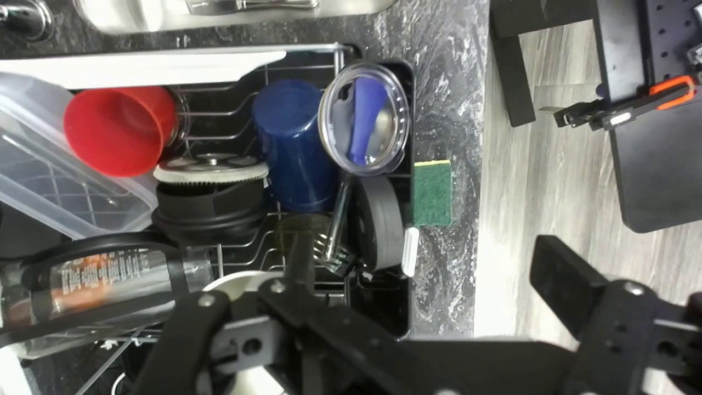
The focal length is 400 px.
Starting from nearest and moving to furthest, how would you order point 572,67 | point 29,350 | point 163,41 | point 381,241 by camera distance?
point 381,241 < point 29,350 < point 163,41 < point 572,67

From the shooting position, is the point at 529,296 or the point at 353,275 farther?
the point at 529,296

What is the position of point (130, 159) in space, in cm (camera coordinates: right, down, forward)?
(-19.6, -3.5, 35.8)

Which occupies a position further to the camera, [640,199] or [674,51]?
[640,199]

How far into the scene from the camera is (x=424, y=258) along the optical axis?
552mm

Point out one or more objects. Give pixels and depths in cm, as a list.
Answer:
- smaller blue cup (296, 145): 32.8 cm
- red cup (120, 129): 37.7 cm

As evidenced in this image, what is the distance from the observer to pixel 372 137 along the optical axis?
340mm

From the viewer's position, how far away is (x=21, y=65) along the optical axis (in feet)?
0.89

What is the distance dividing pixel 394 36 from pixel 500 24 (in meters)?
0.80

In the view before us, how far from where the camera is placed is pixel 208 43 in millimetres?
488

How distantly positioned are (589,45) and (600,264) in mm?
772

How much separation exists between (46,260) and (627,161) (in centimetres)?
63.0

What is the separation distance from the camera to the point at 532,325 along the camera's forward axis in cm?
158.8

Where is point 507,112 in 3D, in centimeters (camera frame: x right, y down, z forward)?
(51.6, -28.6, 132.7)

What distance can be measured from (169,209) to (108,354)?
1.420 feet

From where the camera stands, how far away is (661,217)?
52.9 centimetres

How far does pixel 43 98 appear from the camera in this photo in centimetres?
39.0

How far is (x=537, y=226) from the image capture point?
4.788 feet
